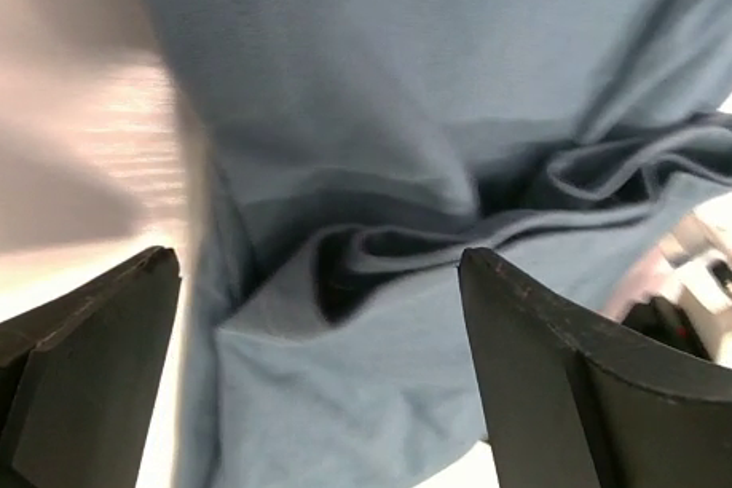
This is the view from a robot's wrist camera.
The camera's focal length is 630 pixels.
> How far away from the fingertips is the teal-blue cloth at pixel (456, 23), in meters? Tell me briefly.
Roughly 0.070 metres.
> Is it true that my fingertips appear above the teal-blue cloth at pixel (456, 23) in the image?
No.
